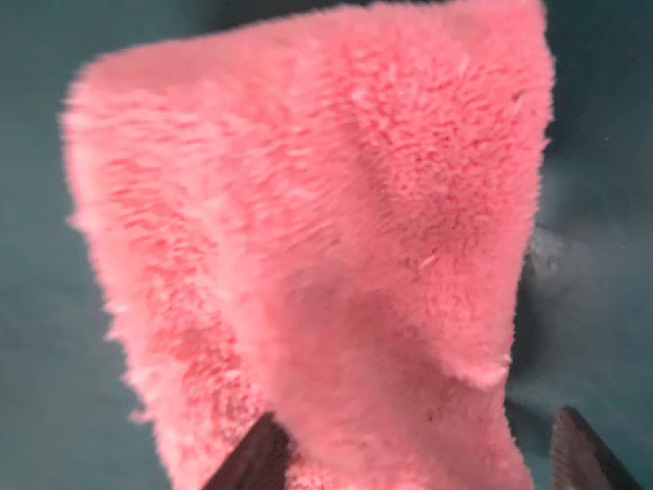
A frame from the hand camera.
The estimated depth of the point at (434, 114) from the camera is 75 mm.
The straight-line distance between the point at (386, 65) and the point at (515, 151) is 28 mm.
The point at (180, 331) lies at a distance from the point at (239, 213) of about 31 mm.
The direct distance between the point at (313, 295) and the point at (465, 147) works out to 39 mm.
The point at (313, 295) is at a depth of 88 mm.
